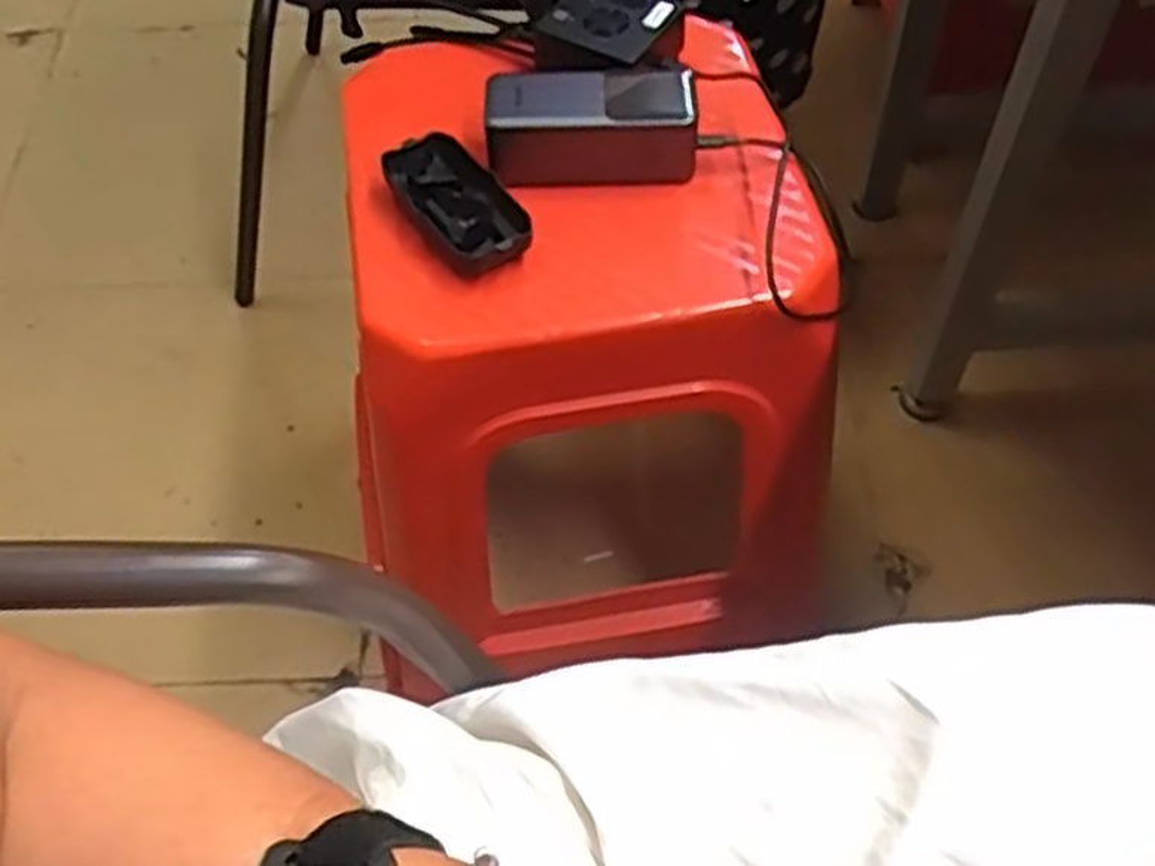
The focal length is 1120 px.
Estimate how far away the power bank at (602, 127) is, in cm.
72.4
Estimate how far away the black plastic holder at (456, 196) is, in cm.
70.4
